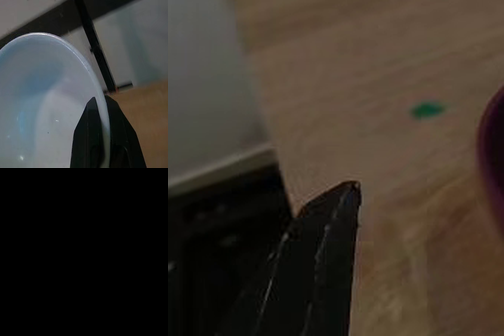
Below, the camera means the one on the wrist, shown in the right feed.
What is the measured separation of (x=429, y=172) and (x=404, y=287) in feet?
0.20

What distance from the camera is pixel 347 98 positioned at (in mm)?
314

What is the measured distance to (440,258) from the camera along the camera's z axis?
0.743ft

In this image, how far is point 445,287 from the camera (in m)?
0.22

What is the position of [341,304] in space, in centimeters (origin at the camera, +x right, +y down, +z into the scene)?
(0.1, 2.1, 9.7)

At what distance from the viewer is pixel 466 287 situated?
8.47 inches

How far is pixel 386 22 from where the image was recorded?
360 millimetres

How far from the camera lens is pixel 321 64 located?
343mm

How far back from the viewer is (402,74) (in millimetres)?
319

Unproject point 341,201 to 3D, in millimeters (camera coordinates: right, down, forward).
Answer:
(1, 5, 102)

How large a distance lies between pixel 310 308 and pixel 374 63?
0.27m

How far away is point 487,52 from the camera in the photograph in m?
0.32

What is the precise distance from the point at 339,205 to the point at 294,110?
8.79 inches

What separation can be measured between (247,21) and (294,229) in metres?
0.33

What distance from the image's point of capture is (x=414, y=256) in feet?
0.75

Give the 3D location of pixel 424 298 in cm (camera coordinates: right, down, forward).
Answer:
(3.2, 4.6, 21.5)
